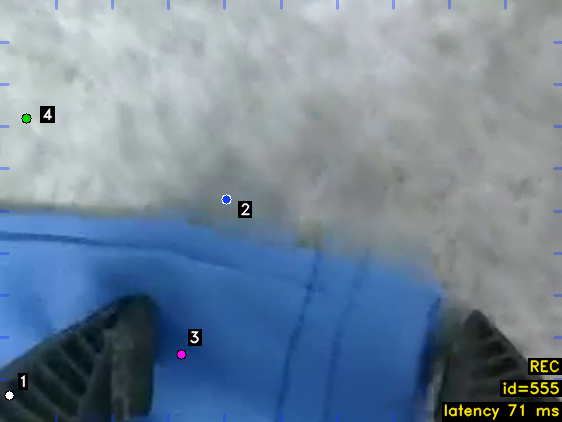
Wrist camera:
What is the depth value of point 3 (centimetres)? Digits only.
12.9

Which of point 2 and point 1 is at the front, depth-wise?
point 1

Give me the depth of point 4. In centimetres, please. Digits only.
12.3

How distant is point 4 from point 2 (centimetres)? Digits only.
3.6

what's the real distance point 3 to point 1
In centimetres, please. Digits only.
3.5

